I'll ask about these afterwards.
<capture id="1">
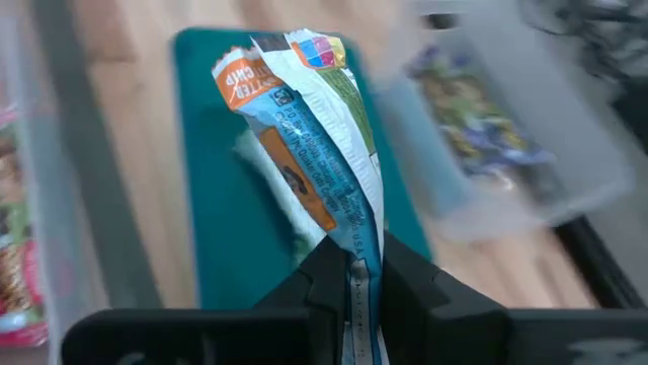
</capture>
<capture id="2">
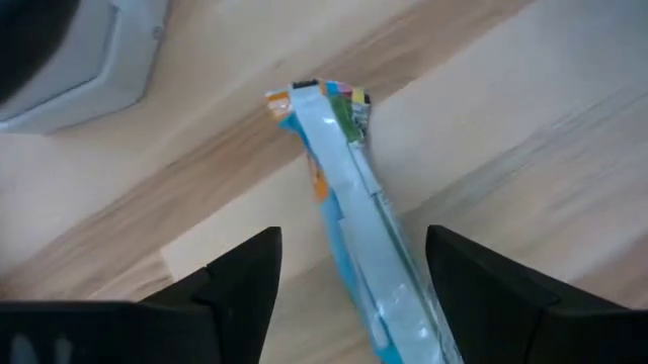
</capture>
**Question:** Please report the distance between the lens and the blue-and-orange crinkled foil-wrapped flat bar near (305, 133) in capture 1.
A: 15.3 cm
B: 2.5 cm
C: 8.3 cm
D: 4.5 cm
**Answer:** C: 8.3 cm

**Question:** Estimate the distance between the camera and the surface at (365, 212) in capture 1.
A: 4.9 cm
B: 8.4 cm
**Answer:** B: 8.4 cm

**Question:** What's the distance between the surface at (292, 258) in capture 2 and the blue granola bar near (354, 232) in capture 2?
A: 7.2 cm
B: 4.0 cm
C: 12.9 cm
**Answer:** B: 4.0 cm

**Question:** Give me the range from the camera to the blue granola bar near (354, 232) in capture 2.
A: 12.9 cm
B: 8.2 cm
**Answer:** A: 12.9 cm

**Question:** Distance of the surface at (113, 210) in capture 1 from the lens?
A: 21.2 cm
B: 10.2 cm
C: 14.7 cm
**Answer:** A: 21.2 cm

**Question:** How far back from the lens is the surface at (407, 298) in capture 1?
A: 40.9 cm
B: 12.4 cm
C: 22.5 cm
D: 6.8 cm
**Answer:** D: 6.8 cm

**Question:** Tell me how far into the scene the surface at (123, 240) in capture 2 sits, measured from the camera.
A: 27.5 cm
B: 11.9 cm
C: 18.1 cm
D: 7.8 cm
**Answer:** C: 18.1 cm

